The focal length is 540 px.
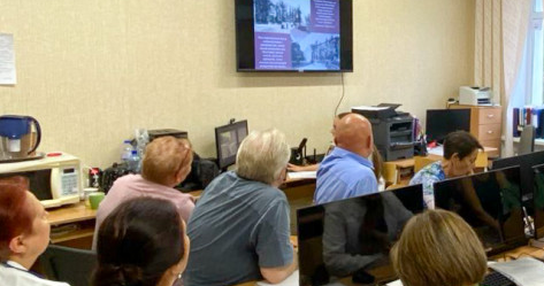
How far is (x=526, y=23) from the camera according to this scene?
17.4 ft

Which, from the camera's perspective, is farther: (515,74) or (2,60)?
(515,74)

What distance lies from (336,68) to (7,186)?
351 cm

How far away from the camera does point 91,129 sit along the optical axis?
398 cm

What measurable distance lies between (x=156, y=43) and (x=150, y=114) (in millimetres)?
509

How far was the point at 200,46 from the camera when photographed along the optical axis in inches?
171

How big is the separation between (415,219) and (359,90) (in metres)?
3.91

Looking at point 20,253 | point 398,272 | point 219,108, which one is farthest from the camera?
point 219,108

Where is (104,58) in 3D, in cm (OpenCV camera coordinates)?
(-104, -58, 399)

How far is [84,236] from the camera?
354cm

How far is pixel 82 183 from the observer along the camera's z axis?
3.72 metres

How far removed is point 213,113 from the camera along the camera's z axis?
4.47m

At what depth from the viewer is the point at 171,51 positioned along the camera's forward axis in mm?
4242

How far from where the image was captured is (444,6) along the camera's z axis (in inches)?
223

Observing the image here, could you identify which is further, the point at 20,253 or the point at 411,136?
the point at 411,136

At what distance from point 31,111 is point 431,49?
3.73 metres

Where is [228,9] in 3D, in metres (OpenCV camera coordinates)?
(-0.30, -1.05, 4.43)

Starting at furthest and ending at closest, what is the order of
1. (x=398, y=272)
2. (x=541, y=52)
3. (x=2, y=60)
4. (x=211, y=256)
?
(x=541, y=52), (x=2, y=60), (x=211, y=256), (x=398, y=272)

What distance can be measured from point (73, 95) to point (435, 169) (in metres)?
2.37

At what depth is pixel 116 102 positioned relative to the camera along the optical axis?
4066 mm

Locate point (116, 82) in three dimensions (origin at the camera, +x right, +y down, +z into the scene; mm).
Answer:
(-978, -425, 4053)

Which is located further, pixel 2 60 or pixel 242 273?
pixel 2 60

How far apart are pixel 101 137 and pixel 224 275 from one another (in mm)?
1996
